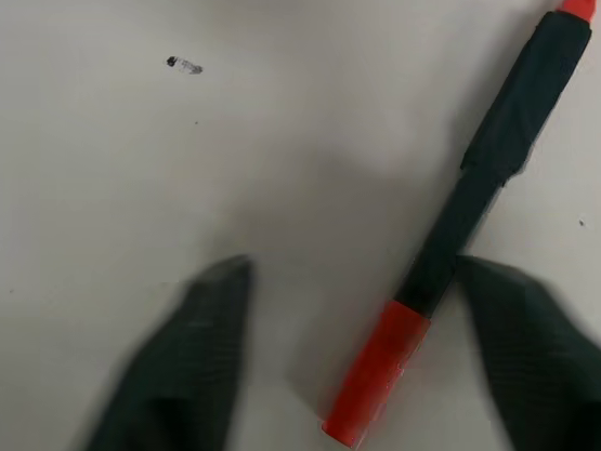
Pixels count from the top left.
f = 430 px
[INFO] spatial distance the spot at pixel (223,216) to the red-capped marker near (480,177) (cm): 6.4
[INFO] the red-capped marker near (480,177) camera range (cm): 10.1
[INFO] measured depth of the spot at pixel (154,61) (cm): 11.7
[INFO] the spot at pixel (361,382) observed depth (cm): 9.7
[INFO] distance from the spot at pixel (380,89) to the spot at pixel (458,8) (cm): 3.1
